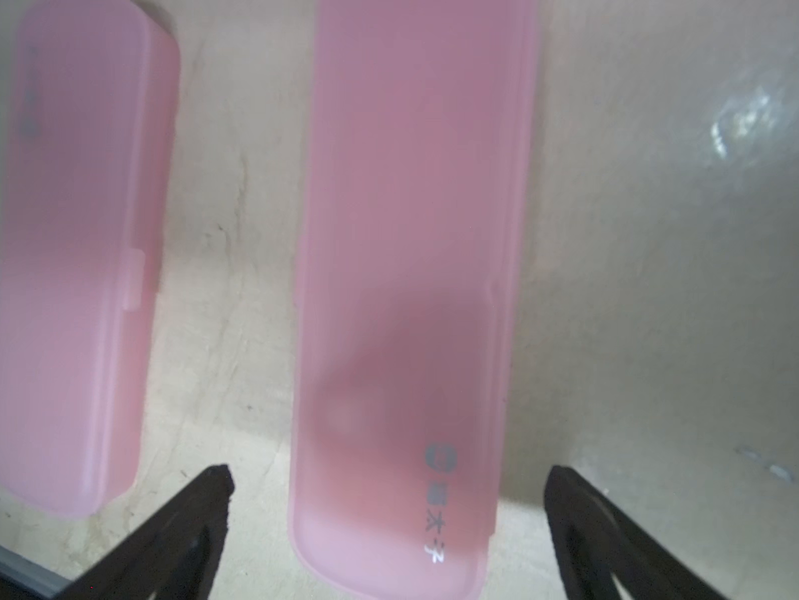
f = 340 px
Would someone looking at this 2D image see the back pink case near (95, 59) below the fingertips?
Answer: nope
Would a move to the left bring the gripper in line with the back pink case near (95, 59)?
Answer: yep
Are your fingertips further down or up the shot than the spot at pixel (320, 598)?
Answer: up
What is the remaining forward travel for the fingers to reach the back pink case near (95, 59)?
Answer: 4.2 in
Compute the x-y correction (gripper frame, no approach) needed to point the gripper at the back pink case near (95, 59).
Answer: left by 5.0 in, up by 4.3 in
